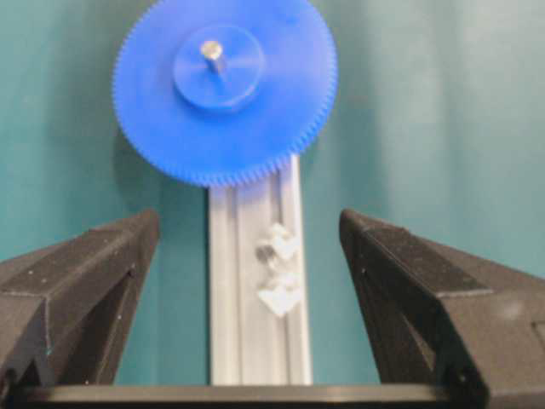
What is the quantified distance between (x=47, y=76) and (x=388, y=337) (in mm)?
412

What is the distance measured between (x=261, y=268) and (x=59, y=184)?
7.18 inches

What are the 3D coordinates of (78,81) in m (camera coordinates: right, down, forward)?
(-0.152, -0.099, 0.448)

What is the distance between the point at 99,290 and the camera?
0.123 metres

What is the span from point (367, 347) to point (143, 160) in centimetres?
21.4

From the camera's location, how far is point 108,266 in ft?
0.416

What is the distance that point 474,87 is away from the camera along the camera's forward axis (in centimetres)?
39.4

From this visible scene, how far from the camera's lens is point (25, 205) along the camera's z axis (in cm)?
42.2

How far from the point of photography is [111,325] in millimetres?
134

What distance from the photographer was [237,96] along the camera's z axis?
1.146 feet

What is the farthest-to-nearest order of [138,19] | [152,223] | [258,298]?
[138,19] → [258,298] → [152,223]

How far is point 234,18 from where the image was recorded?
374mm

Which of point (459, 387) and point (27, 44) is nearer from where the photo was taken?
point (459, 387)

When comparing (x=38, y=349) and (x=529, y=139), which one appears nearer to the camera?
(x=38, y=349)

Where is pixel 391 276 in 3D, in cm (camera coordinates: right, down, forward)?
(2.7, 1.6, 11.4)

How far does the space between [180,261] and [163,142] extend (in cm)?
8.8

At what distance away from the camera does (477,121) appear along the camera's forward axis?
0.387 meters

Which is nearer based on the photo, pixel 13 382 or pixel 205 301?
pixel 13 382

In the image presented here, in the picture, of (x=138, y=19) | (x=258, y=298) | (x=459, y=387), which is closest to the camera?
(x=459, y=387)

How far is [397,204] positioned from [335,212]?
4.3cm

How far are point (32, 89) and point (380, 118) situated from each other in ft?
0.940

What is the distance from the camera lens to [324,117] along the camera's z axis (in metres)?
0.356

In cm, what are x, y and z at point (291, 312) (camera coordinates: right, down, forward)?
(1.9, 7.1, 34.5)
